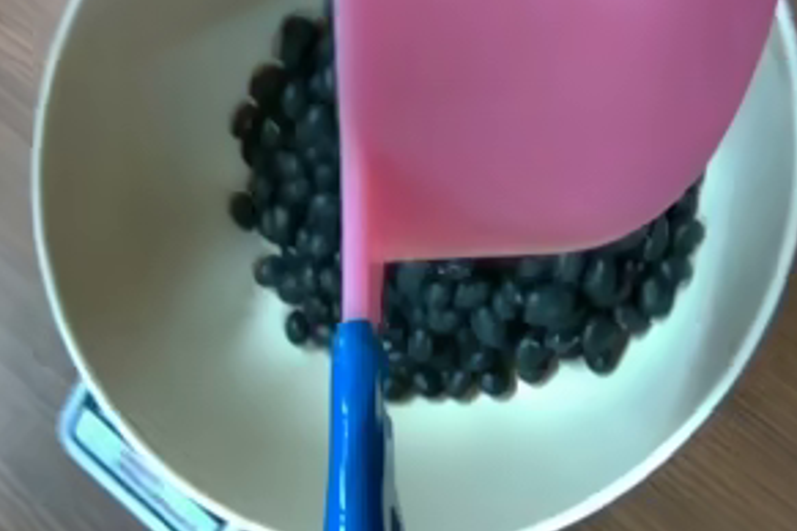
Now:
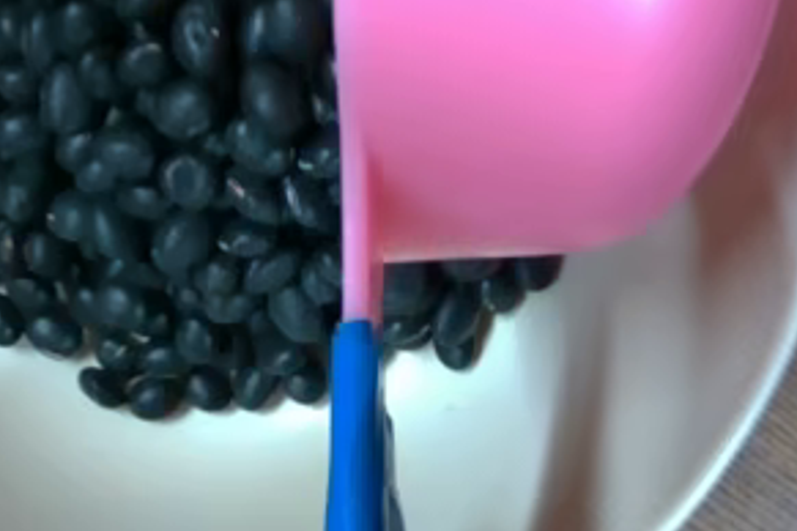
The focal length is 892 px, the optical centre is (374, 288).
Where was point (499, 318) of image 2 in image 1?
[631, 338]
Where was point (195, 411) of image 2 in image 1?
[418, 398]
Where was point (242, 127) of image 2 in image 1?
hidden
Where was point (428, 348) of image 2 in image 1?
[578, 357]
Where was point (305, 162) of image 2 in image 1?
hidden
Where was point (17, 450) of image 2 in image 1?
[301, 407]
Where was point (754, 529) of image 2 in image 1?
out of view
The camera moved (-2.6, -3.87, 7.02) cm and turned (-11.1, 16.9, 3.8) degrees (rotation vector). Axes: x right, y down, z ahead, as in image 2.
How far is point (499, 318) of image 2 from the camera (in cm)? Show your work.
Match in image 1: (631, 338)
Lens distortion: small
Without the rotation = (631, 338) rotated by (11.1, -16.9, -3.8) degrees = (359, 157)
Parallax in y = 157 − 318 = -161 px
Pixels from centre = 157 − 288 = -131 px
Depth = (focal length × move down − pixels from centre × move ahead) / parallax = (892 × (-3.87) − (-131) × 7.02) / (-161) = (-3452.04 − (-919.62)) / (-161) = -2532.42 / (-161) = 15.7 cm
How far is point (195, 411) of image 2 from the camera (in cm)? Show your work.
Match in image 1: (418, 398)
Lens distortion: small
Without the rotation = (418, 398) rotated by (11.1, -16.9, -3.8) degrees = (152, 230)
Parallax in y = 230 − 411 = -181 px
Pixels from centre = 230 − 288 = -58 px
Depth = (focal length × move down − pixels from centre × move ahead) / parallax = (892 × (-3.87) − (-58) × 7.02) / (-181) = (-3452.04 − (-407.16)) / (-181) = -3044.88 / (-181) = 16.8 cm
